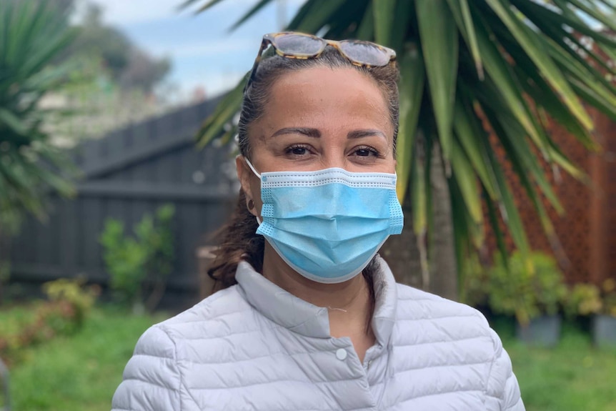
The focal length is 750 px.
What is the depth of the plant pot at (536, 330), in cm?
621.9
